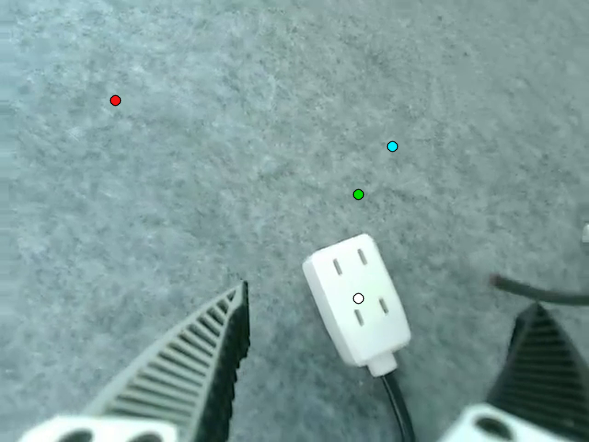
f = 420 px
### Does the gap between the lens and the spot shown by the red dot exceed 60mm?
Yes.

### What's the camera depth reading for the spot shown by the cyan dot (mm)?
177

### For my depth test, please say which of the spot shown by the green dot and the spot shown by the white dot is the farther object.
spot shown by the green dot

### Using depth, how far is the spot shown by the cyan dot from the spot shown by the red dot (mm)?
111

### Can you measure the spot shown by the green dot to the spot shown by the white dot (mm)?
45

